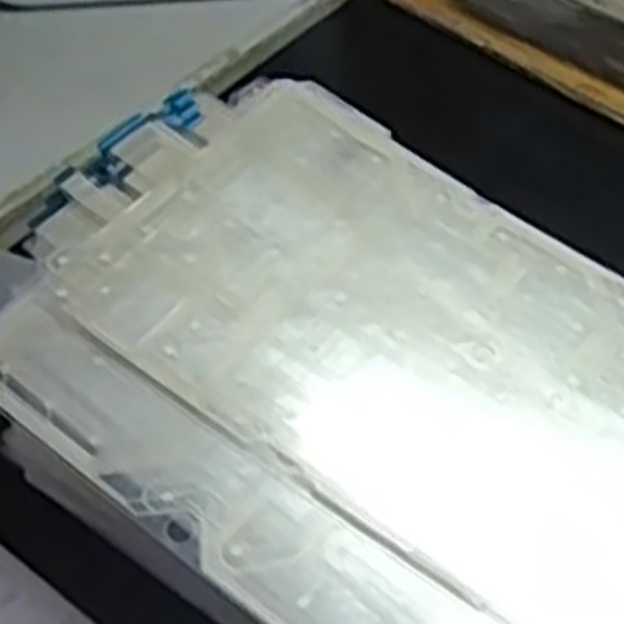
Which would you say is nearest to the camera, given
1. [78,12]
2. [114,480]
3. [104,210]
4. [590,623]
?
[590,623]

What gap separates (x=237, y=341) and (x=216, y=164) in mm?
75

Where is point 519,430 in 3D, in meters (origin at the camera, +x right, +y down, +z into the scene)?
(0.062, 0.035, 0.339)

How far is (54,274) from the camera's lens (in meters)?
0.370

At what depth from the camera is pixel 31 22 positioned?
1.900ft

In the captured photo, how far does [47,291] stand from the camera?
36.8cm

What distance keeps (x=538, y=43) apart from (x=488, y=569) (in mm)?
317

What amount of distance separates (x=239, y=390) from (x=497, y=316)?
8.6cm

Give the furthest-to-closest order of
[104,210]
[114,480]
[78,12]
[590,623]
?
1. [78,12]
2. [104,210]
3. [114,480]
4. [590,623]

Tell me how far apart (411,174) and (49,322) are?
134mm

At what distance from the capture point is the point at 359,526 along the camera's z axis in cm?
32.6

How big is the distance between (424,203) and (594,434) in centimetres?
10.5

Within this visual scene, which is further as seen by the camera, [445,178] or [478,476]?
[445,178]

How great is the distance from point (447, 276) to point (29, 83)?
281 mm

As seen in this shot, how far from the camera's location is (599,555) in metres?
0.316

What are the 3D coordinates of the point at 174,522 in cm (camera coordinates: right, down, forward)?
(-3.7, 5.7, 32.6)

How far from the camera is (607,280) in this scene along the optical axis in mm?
379

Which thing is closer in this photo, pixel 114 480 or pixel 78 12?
pixel 114 480

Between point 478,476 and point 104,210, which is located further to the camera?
point 104,210

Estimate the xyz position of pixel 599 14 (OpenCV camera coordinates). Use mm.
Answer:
(134, -139, 512)

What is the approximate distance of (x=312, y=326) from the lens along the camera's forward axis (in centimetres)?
36.4

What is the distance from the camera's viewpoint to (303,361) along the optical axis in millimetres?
357

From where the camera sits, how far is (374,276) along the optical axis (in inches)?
14.84
